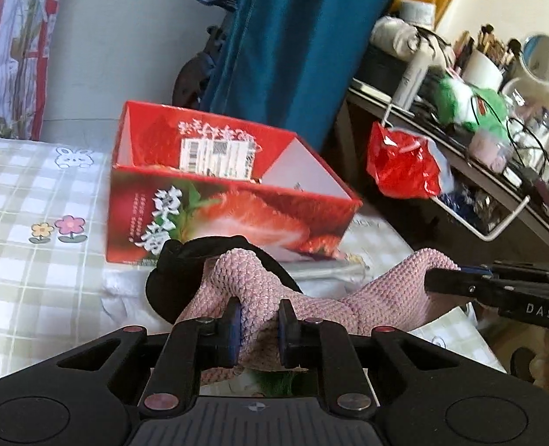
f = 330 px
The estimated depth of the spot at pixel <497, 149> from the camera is forty-nine centimetres.
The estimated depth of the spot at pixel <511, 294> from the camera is seventeen centimetres.
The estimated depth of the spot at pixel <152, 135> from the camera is forty-eight centimetres.
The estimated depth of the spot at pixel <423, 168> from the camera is fifty-six centimetres.
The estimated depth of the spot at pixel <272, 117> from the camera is sixty-seven centimetres.
